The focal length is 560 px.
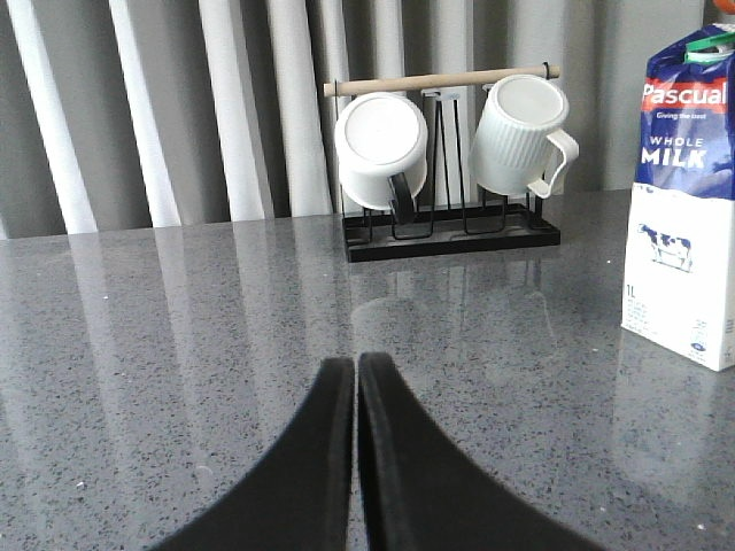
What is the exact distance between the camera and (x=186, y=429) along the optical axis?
33.1 cm

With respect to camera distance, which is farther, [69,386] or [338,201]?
[338,201]

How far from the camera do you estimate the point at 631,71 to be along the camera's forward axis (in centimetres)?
76.4

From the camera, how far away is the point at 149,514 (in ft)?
0.886

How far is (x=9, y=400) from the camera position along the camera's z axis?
14.88 inches

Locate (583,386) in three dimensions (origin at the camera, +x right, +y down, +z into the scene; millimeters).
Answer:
(132, 83, 346)

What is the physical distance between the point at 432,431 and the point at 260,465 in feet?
0.082

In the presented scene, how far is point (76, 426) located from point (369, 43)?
591mm

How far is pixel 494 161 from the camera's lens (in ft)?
1.883

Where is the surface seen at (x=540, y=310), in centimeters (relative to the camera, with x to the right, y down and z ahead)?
(13.7, 4.8, 44.9)

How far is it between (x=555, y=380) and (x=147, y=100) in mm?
605

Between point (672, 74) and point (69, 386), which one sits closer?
point (672, 74)

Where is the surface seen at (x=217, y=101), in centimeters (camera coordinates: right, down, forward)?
(-19.7, -19.4, 74.0)

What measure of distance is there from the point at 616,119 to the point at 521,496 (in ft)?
2.167

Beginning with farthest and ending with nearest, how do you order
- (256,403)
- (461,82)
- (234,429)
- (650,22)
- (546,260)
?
1. (650,22)
2. (461,82)
3. (546,260)
4. (256,403)
5. (234,429)

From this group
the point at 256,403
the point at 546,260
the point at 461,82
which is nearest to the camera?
the point at 256,403

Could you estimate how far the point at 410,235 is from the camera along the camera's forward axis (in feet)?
2.034

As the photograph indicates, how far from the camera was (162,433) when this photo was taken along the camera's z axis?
0.330 m

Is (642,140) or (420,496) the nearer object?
(420,496)

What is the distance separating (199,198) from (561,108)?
49.2cm

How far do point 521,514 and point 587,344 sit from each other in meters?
0.356

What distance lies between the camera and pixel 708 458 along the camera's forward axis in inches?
11.00

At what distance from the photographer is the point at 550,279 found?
50.9 cm
